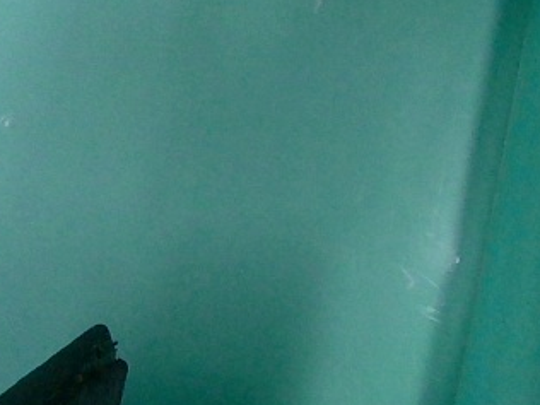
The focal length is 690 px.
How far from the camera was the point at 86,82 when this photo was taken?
8.52 inches

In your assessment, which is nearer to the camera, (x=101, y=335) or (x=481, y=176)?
(x=101, y=335)

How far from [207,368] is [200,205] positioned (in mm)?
47

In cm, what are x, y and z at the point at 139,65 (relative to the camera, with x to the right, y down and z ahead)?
(-4.0, -4.2, 21.5)

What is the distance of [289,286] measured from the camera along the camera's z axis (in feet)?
0.661

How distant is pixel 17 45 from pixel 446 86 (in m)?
0.133

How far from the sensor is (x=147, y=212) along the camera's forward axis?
8.23 inches

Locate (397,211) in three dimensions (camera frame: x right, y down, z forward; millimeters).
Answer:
(38, 2, 201)

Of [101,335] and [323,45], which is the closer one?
[101,335]

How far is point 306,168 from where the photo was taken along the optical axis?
0.674 ft

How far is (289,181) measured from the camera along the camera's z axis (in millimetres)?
205

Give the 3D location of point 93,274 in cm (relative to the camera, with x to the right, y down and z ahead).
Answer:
(-5.1, 2.1, 20.8)

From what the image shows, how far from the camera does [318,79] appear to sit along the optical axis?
0.208 meters

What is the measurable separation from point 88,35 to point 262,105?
0.059m

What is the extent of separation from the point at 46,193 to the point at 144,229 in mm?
32

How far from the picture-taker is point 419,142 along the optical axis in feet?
0.664

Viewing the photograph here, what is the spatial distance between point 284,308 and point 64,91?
0.095 meters

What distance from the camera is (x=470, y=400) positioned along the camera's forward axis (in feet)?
0.592

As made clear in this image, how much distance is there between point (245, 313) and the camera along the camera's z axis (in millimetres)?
202
